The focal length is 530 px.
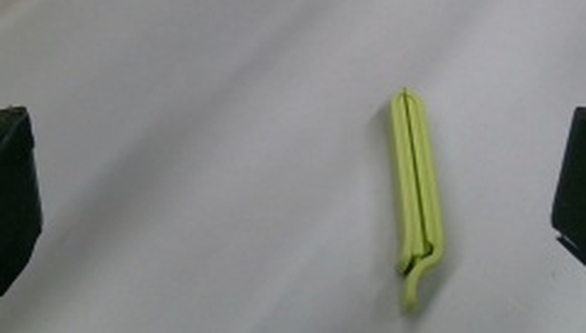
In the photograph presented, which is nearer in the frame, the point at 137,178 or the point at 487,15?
the point at 137,178

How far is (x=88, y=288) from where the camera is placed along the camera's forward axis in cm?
15.7

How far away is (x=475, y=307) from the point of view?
6.05 inches

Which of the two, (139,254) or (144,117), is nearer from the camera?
(139,254)

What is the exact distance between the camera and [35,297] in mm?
156

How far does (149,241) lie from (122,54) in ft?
0.245

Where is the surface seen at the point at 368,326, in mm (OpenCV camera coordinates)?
(21, 44, 152)

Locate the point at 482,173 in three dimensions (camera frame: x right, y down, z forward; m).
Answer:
(0.059, 0.002, 0.170)

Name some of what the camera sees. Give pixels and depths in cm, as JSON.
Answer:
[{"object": "green clip", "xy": [417, 190], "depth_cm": 15.9}]

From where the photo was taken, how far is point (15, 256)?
0.080 m

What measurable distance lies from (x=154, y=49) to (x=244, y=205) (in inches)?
2.85

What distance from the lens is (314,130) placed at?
178 millimetres

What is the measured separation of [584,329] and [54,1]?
8.49 inches

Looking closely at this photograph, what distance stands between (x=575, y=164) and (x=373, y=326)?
8.2 cm

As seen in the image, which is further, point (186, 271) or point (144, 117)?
point (144, 117)

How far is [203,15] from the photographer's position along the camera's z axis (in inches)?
7.89

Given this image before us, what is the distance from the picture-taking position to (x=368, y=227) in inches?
6.45

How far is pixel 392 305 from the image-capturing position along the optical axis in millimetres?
154
